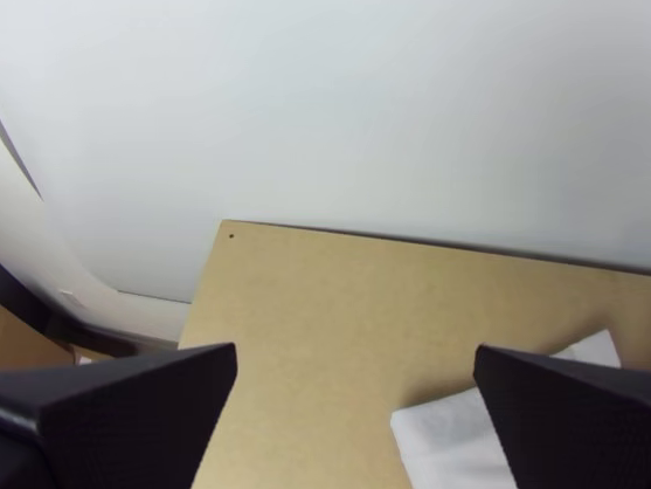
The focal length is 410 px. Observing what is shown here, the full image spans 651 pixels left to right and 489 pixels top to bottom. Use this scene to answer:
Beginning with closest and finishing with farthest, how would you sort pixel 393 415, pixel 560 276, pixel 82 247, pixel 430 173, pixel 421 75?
1. pixel 421 75
2. pixel 393 415
3. pixel 430 173
4. pixel 560 276
5. pixel 82 247

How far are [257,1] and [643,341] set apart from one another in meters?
0.65

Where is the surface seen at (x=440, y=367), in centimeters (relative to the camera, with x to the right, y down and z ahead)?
(13.5, 14.8, 45.5)

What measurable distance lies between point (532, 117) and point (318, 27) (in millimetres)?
236

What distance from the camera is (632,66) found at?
0.927 ft

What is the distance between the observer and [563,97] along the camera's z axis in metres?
0.34

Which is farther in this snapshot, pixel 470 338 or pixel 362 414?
pixel 470 338

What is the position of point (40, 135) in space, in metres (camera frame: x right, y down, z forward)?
(-0.446, -0.169, 0.496)

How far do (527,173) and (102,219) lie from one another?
69.4 centimetres

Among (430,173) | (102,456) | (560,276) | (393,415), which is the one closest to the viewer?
(102,456)

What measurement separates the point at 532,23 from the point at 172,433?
38.2 centimetres

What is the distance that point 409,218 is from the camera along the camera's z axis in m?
0.54

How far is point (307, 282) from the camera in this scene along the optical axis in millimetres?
529

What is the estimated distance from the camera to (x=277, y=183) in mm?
523

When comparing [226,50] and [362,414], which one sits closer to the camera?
[226,50]

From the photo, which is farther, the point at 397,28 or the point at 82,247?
the point at 82,247

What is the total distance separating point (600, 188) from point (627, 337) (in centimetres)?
22.5

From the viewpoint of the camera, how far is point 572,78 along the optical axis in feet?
1.05

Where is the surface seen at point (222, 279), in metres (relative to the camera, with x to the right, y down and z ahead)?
(-0.139, 0.046, 0.536)

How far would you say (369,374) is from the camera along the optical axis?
17.93 inches

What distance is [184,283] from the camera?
823 mm

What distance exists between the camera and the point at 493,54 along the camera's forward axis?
0.32 meters

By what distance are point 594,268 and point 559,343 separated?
15.2cm
